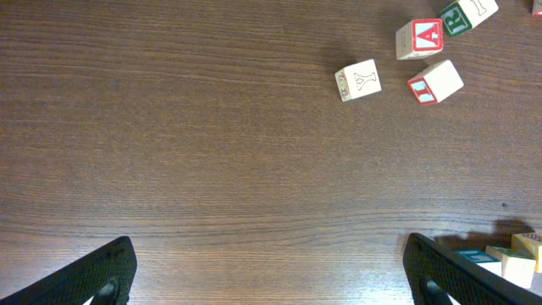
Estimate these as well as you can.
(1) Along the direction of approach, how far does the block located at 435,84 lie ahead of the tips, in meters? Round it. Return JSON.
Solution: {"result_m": 0.19}
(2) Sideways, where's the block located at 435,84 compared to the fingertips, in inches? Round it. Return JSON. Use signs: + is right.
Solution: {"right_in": 6}
